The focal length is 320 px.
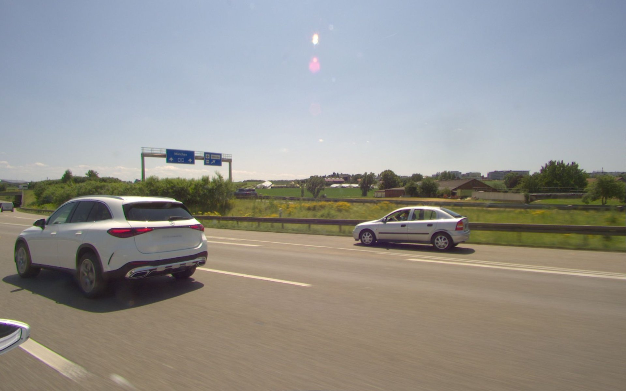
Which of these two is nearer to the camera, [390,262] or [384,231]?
[390,262]

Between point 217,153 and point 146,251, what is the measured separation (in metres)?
63.8

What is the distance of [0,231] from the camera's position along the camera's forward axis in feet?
59.6

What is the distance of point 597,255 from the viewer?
9.82 m

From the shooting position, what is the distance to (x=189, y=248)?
4.53 metres

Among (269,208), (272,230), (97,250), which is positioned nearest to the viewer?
(97,250)

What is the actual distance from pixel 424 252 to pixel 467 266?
2.47 m

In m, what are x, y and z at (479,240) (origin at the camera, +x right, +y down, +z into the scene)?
(5.05, 1.13, 9.72)

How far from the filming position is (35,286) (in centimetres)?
598

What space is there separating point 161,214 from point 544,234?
13.0m

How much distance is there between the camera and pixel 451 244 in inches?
401

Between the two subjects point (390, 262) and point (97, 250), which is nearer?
point (97, 250)

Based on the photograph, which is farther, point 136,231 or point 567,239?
point 567,239

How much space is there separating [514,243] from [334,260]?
758cm

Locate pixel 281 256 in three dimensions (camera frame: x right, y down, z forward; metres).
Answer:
(-0.97, 1.59, 9.65)

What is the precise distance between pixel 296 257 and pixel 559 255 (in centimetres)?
793

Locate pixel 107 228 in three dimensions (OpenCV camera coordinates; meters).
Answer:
(-3.25, 0.41, 5.05)

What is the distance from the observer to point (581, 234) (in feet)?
36.4

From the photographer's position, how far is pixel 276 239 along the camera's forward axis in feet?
46.6

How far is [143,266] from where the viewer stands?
14.2 feet

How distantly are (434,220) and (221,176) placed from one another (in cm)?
2671

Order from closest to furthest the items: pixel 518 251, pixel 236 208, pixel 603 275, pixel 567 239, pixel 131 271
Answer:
pixel 131 271, pixel 603 275, pixel 518 251, pixel 567 239, pixel 236 208

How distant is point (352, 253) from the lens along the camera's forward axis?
10.1 m
